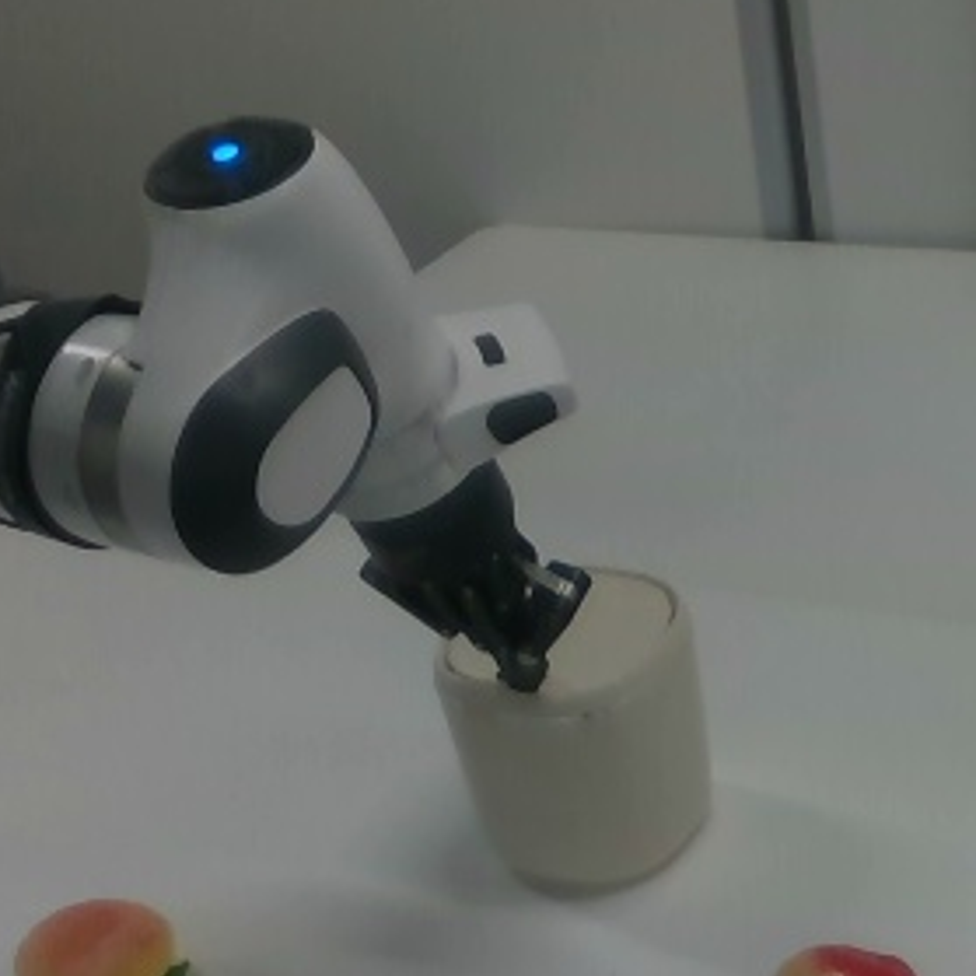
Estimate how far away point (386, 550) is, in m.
0.985
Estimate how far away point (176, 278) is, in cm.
82.4
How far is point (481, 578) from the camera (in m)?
1.027
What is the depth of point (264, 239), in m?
0.825
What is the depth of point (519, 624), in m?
1.078
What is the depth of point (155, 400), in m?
0.814
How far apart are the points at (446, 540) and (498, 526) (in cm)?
3.0
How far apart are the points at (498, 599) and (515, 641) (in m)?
0.041
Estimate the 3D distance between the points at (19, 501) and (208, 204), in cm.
14.7
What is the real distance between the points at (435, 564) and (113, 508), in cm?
18.8
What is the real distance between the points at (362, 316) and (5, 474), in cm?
15.6
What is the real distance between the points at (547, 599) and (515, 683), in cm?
9.1
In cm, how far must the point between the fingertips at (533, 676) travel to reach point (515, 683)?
1.5
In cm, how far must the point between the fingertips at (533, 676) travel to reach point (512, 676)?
1.9
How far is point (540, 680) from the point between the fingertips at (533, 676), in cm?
1.9
